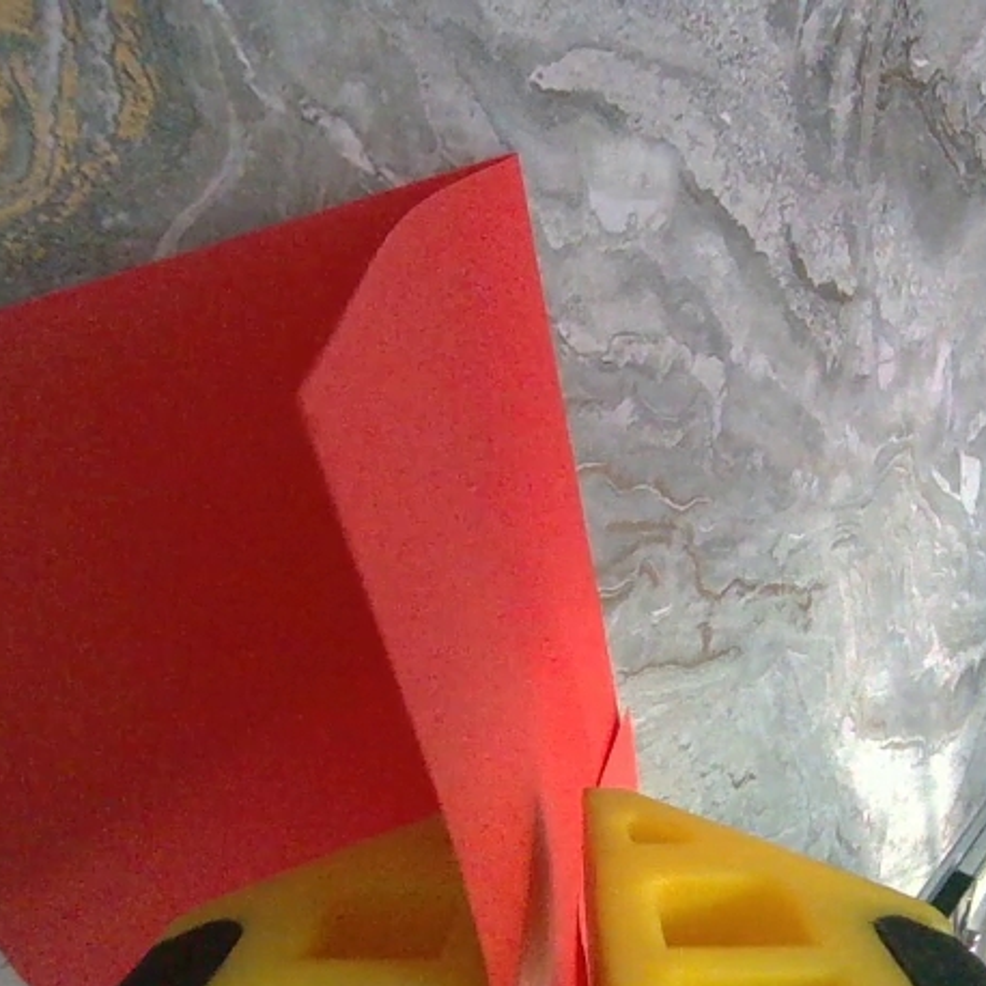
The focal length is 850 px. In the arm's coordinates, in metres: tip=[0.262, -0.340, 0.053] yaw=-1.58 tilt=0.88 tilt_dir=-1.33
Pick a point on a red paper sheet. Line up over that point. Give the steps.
Red paper sheet: pixel (50, 634)
Where the gripper would land: (346, 726)
Gap right in the picture ≈ -0.037 m
Gap up in the picture ≈ 0.028 m
Picture right, in the arm's axes = (cos(yaw), sin(yaw)) = (cos(-1.58), sin(-1.58)) = (-0.009, -1.000)
Picture up, in the arm's axes = (-sin(yaw), cos(yaw)) = (1.000, -0.009)
Move = gap right · picture right + gap up · picture up = -0.037 · (-0.009, -1.000) + 0.028 · (1.000, -0.009) = (0.028, 0.037) m
New position = tip + move = (0.262, -0.340) + (0.028, 0.037) = (0.290, -0.303) m
Distance to move = √(0.028² + 0.037²) = 0.046 m
Already lined up (within 0.02 m)? 0.046 ≥ 0.02, so no
